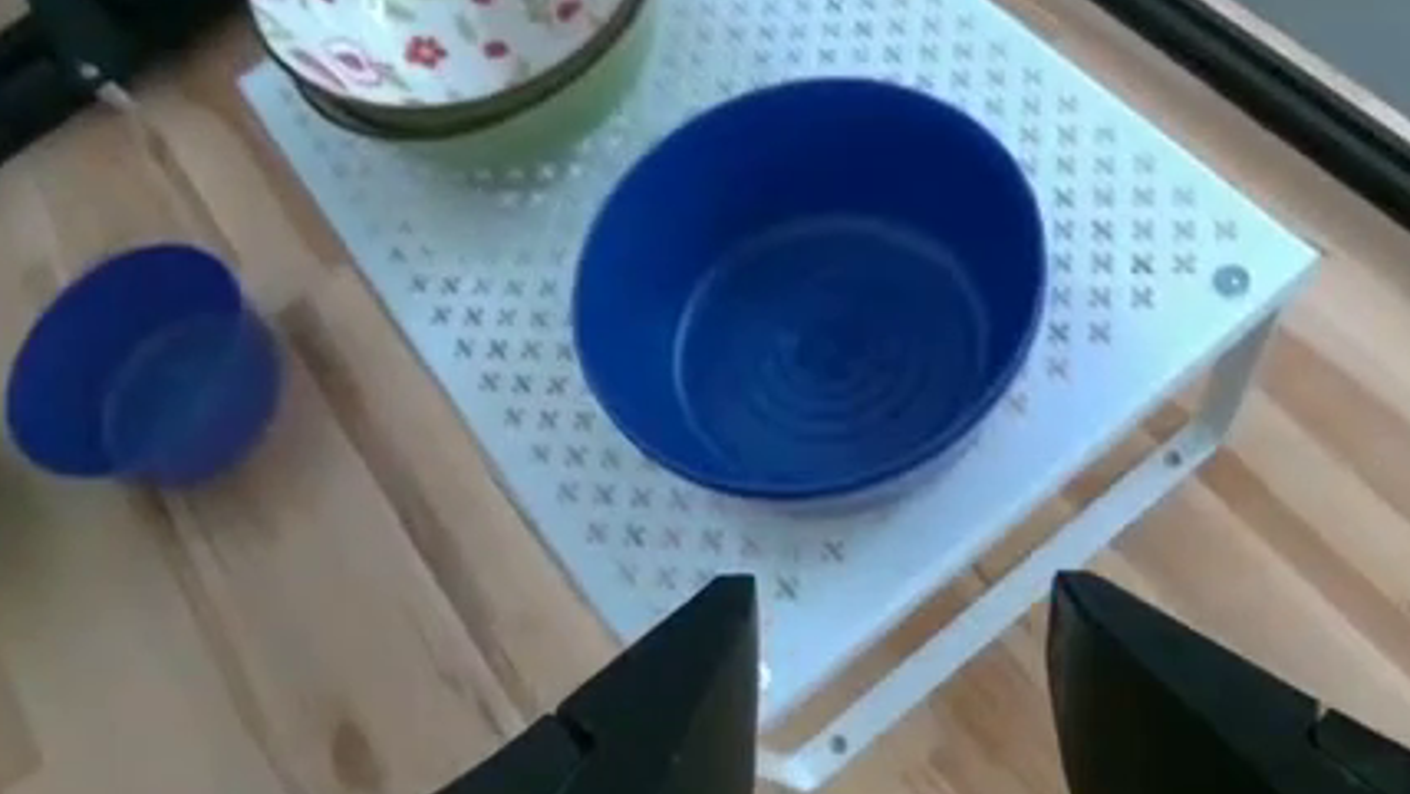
Would you say the blue bowl @ x=146, y=370 is wider than 0.2 m?
(a) Yes
(b) No
-> b
In this wrist photo, which way must the blue bowl @ x=146, y=370 be shifted sideways to sit at the horizontal centre?
(a) left
(b) right
-> b
